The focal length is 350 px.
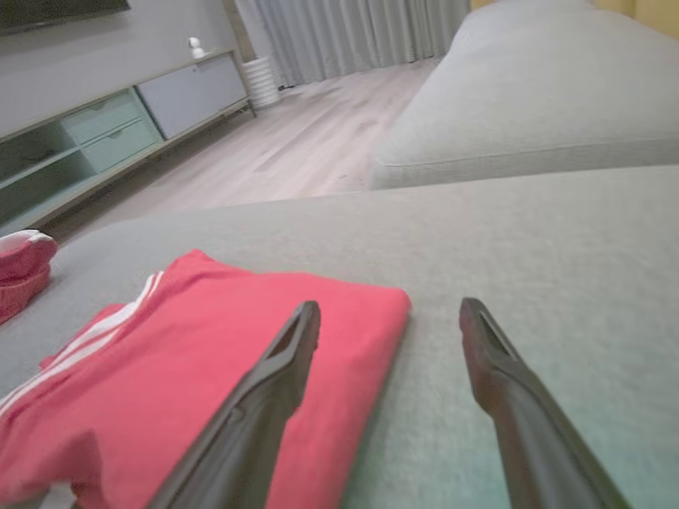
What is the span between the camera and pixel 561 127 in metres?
0.425

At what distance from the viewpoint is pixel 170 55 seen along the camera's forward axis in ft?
8.933

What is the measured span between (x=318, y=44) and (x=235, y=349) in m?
3.994

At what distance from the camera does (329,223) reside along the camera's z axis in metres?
0.315

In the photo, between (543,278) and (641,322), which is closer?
(641,322)

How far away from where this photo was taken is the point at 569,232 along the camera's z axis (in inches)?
8.09

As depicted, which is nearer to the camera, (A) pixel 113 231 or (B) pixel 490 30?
(A) pixel 113 231

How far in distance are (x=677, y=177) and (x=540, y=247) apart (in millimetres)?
141

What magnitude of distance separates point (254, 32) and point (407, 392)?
3962 millimetres

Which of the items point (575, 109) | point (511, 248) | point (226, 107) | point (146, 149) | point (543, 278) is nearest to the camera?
point (543, 278)

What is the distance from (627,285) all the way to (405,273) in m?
0.120

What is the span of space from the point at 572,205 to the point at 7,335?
19.37 inches

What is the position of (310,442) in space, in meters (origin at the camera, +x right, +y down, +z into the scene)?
(-0.011, 0.069, 0.125)

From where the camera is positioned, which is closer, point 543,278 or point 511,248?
point 543,278

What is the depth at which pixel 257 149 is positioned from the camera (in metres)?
2.205

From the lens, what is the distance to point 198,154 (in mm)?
2526

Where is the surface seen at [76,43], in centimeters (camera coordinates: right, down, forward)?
(-149.1, -120.2, 220.4)

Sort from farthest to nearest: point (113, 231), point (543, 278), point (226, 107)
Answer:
point (226, 107) → point (113, 231) → point (543, 278)

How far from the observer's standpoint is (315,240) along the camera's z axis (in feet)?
0.962

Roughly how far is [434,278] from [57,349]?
0.291 meters

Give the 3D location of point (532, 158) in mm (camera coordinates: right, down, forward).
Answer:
(250, -125, 433)

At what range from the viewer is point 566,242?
198 mm

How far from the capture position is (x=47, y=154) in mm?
1953
